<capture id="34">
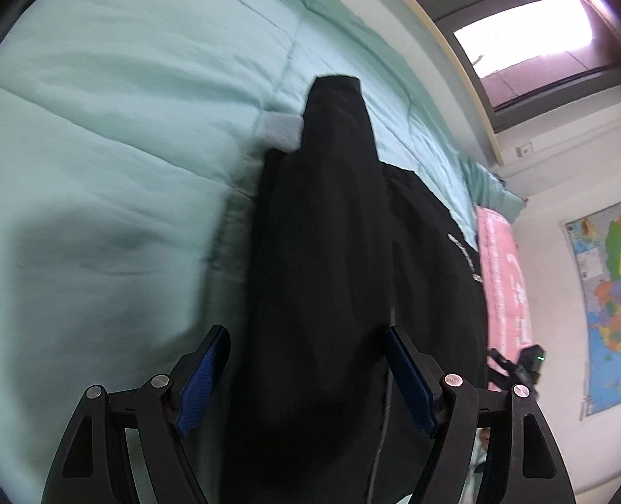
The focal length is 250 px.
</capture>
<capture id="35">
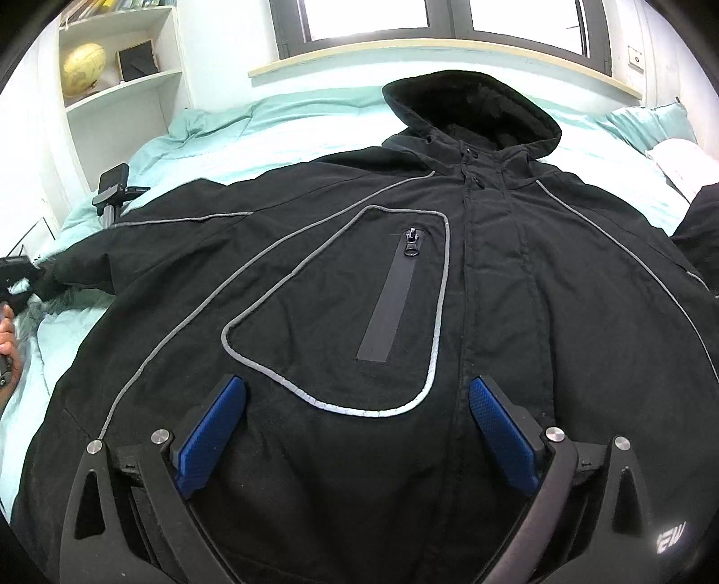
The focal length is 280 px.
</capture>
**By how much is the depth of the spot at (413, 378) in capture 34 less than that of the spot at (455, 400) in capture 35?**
3.9 cm.

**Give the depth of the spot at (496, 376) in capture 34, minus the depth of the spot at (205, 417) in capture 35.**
29.9 cm.

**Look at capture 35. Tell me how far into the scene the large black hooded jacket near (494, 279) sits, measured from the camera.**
16.1 cm.

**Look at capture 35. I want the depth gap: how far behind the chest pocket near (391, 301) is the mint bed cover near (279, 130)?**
38.7 cm.

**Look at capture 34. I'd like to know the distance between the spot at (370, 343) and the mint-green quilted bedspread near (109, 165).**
15.0 cm.

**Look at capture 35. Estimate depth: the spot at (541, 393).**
10.7 cm.

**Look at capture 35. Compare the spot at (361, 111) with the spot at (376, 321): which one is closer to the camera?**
The spot at (376, 321).

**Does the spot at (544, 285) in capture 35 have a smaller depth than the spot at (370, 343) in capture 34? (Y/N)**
N.

